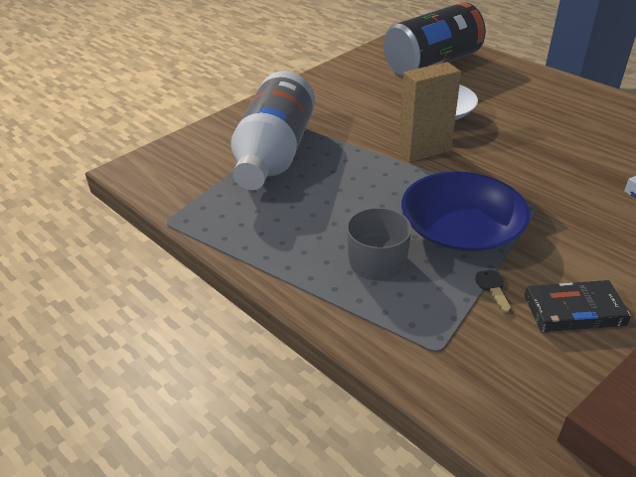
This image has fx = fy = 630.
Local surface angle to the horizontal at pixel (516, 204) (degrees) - 56°
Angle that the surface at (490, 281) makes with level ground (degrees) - 0°
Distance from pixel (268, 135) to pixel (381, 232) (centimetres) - 14.3 centimeters
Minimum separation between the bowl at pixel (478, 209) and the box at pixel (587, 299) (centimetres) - 4.0 centimeters
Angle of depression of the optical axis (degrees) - 40°
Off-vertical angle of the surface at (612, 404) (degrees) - 90°
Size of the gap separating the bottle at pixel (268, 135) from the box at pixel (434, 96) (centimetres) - 9.6 centimeters
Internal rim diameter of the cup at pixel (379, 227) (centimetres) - 5.0 centimeters
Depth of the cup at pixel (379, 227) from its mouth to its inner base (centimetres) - 2.9 centimeters
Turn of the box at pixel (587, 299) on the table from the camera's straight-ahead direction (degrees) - 87°
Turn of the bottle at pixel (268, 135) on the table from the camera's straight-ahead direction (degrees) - 12°
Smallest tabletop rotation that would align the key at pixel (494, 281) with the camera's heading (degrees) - 9°
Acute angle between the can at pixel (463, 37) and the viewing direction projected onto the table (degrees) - 55°
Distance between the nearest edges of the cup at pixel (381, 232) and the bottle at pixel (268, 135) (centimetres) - 10.1 centimeters
